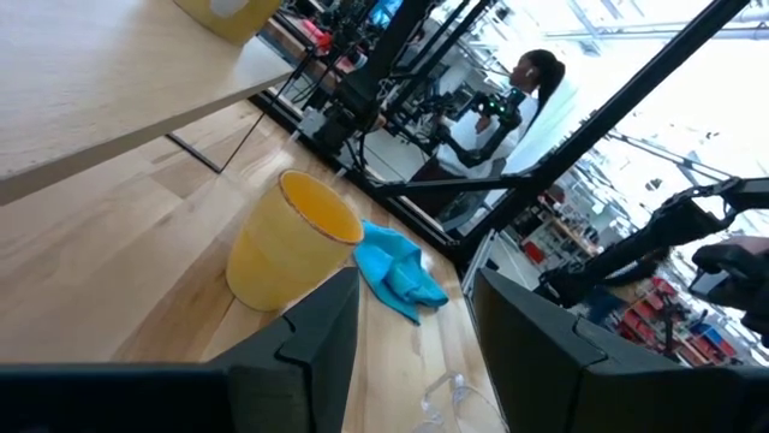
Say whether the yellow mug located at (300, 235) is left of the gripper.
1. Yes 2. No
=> 1. Yes
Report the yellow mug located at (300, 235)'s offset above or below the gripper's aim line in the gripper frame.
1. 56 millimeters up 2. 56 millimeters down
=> 2. 56 millimeters down
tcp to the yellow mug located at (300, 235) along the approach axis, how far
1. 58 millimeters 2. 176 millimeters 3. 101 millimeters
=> 2. 176 millimeters
